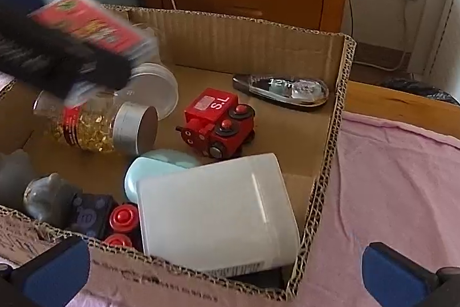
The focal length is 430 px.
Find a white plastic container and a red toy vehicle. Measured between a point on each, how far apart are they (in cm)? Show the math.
White plastic container: pixel (224, 218), depth ≈ 22.4 cm
Red toy vehicle: pixel (218, 128), depth ≈ 31.0 cm
Gap across the image ≈ 5.1 cm
Depth gap = 31.0 - 22.4 = 8.6 cm
Straight-line distance = sqrt(gap across the image^2 + depth gap^2) = sqrt(5.1^2 + 8.6^2) = 10.0 cm
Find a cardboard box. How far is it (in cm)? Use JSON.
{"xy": [208, 48], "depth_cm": 39.2}
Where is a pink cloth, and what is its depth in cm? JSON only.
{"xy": [404, 187], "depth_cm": 31.8}
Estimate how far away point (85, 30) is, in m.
0.217
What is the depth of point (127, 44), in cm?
20.8
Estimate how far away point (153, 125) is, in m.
0.311
